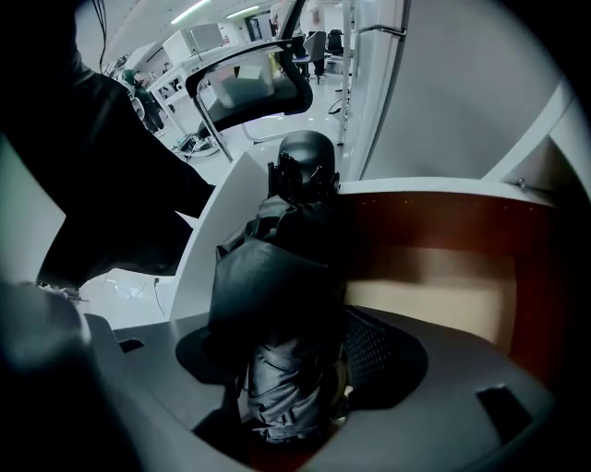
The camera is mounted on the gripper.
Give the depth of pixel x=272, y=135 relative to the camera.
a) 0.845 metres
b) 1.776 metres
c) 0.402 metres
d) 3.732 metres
a
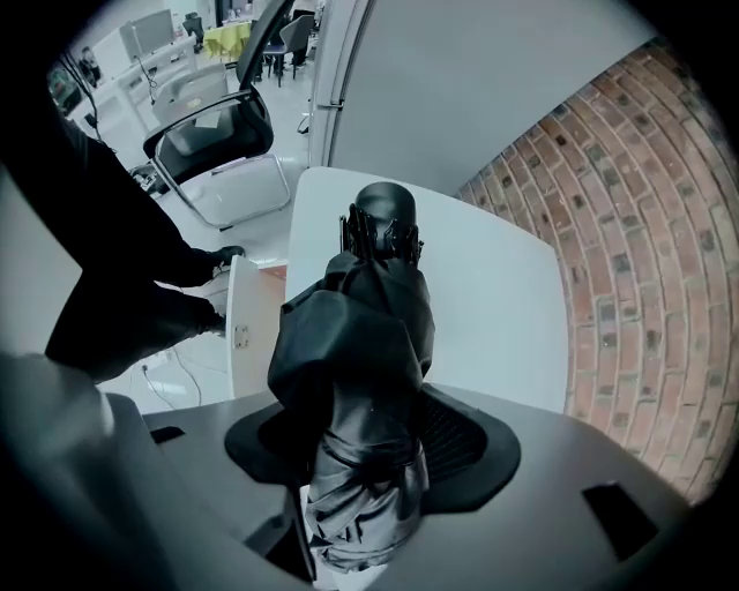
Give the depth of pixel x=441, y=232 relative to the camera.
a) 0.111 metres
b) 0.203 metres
b
